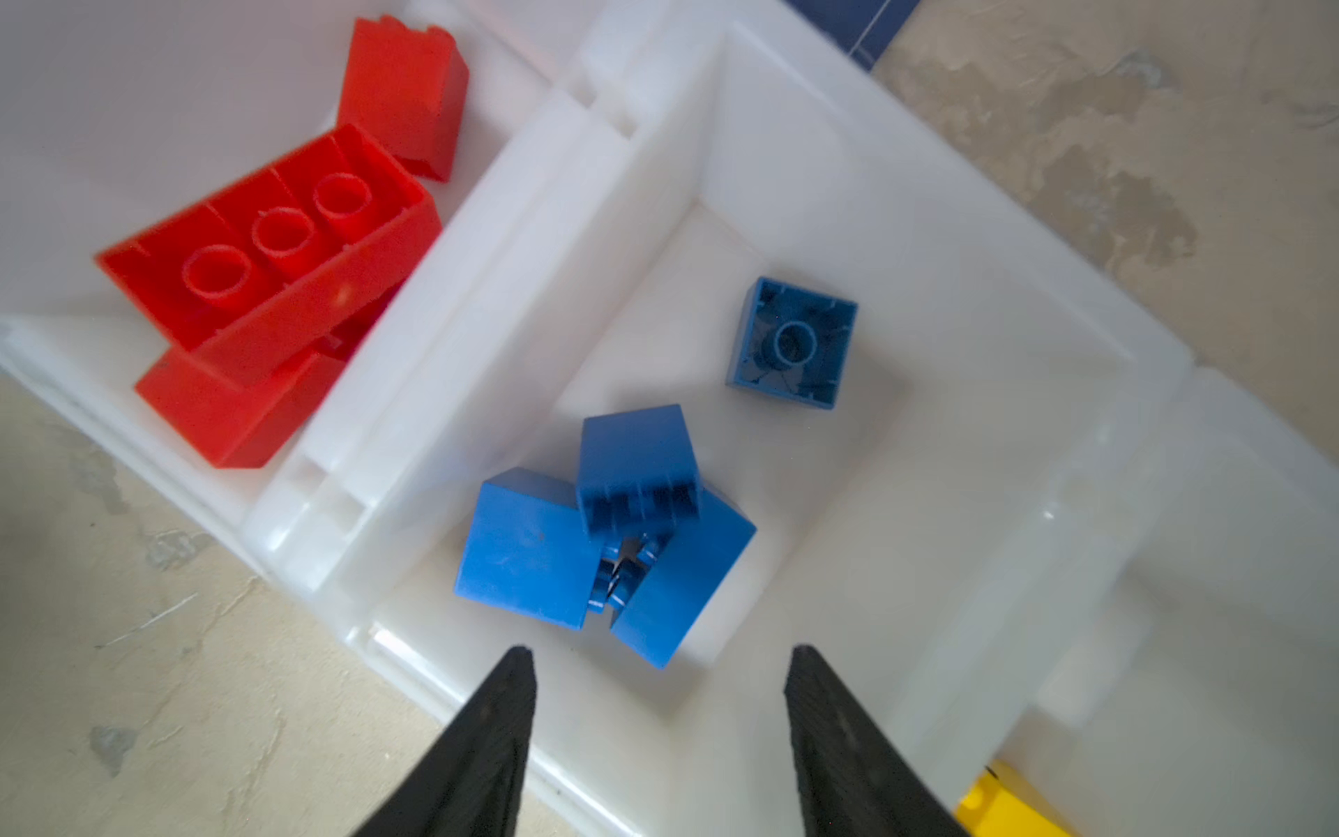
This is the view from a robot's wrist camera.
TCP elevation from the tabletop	0.078 m
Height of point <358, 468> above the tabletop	0.081 m
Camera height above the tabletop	0.172 m
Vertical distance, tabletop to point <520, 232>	0.080 m
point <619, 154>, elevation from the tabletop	0.080 m
